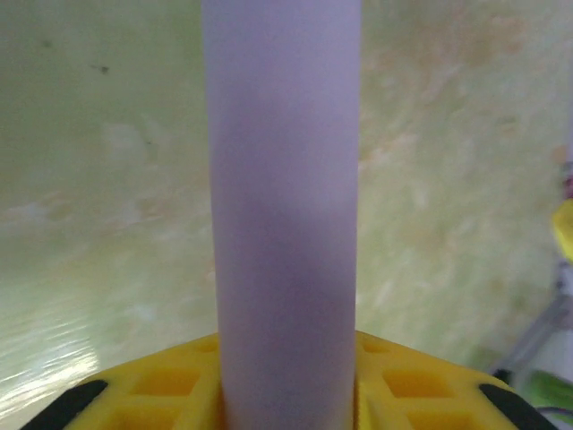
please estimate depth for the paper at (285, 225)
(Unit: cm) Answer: 5 cm
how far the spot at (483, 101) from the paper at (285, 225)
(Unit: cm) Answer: 30 cm
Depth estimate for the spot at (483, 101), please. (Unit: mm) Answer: 289 mm
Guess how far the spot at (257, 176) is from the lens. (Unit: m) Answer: 0.05 m
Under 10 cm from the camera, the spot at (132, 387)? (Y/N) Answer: Y
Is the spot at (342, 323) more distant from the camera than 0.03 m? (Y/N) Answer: Y
